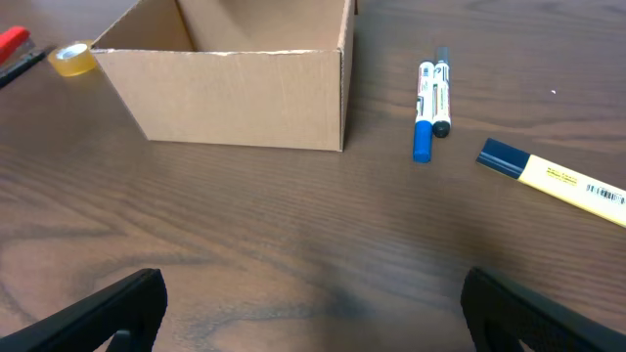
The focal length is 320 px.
Input: how much to nudge the hand left or right for the highlighter at (579, 190)
Answer in cm. Number only. Use signs: + is right.
Output: 19.5
Input: Could you tell me how far to the left or right the blue-capped marker at (423, 137) is from the fingers (cm)? Number only. Positive means right.
Output: 9.5
Input: The highlighter at (579, 190) — depth (cm)? Number only.
Output: 22.8
Input: How far must the jaws travel forward to reach the level of the blue-capped marker at (423, 137) (cm)? Number only.
Output: 18.8
